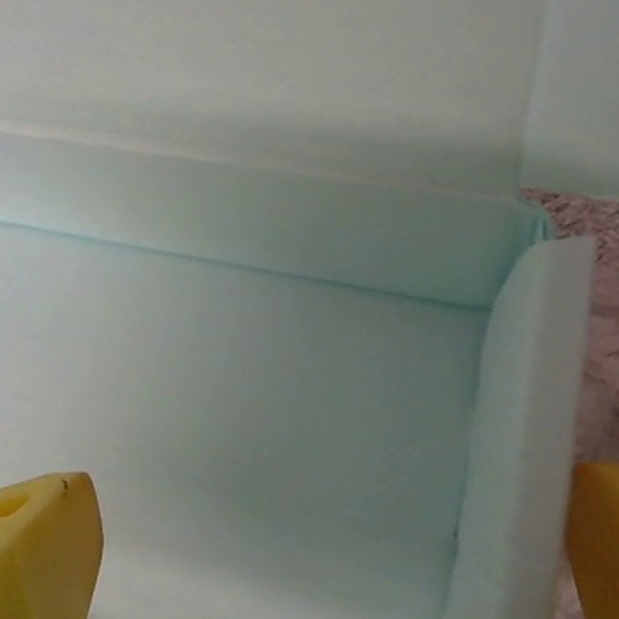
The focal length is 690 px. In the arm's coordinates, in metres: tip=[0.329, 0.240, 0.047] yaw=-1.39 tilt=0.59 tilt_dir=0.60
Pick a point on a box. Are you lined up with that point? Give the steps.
Box: at (175, 110)
Going straight down, the gripper lands at: (376, 456)
Offset right in the picture ≈ -0.038 m
Offset up in the picture ≈ 0.065 m
Picture right, in the arm's axes = (cos(yaw), sin(yaw)) = (cos(-1.39), sin(-1.39)) = (0.180, -0.984)
Picture up, in the arm's axes = (-sin(yaw), cos(yaw)) = (0.984, 0.180)
Move = offset right × picture right + offset up × picture up = -0.038 × (0.180, -0.984) + 0.065 × (0.984, 0.180) = (0.057, 0.049) m
Goal = tip + move = (0.329, 0.240) + (0.057, 0.049) = (0.386, 0.289) m
Distance to move = √(0.057² + 0.049²) = 0.075 m
Lined up (within 0.02 m)? 0.075 ≥ 0.02, so no
